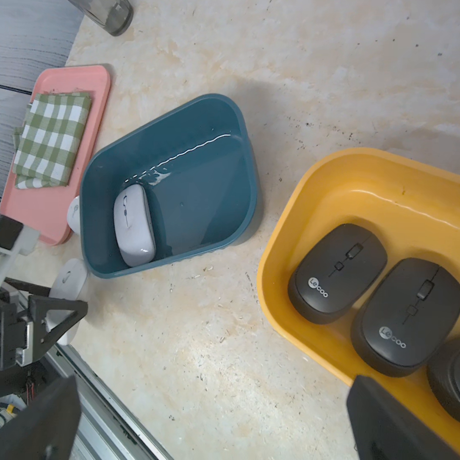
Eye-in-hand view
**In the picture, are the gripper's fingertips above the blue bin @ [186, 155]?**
No.

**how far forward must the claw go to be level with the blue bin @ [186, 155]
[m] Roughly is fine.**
Approximately 0.32 m.

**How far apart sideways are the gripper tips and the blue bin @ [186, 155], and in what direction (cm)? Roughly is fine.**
About 4 cm left, I think.

